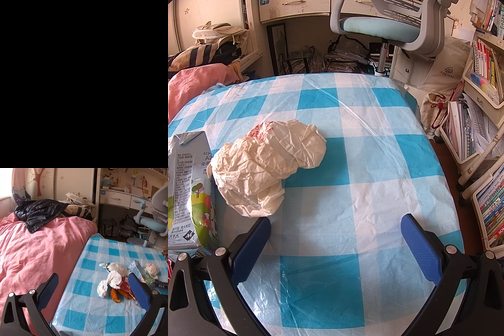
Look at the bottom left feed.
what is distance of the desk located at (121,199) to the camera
The camera is 35.1 in from the desk located at (121,199).
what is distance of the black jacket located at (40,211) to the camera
The camera is 24.4 in from the black jacket located at (40,211).
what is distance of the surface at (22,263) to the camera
The camera is 10.8 in from the surface at (22,263).
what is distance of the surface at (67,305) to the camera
The camera is 8.5 in from the surface at (67,305).
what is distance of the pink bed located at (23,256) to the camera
The camera is 11.7 in from the pink bed located at (23,256).
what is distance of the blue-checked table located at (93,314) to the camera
The camera is 7.7 in from the blue-checked table located at (93,314).
